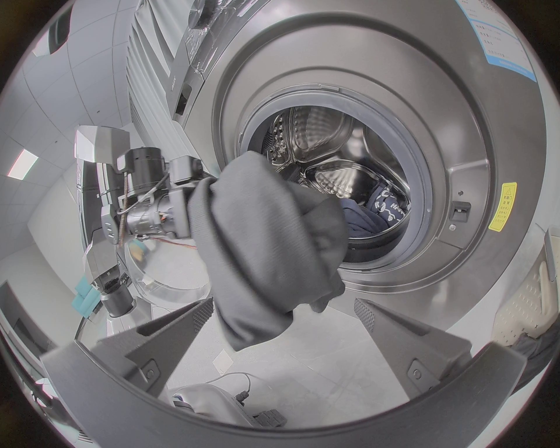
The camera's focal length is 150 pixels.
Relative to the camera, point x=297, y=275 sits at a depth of 12.1 cm.
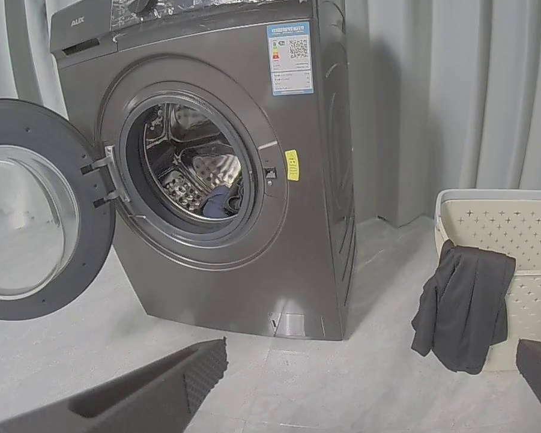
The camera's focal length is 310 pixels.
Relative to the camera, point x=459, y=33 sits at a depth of 76.1 cm.
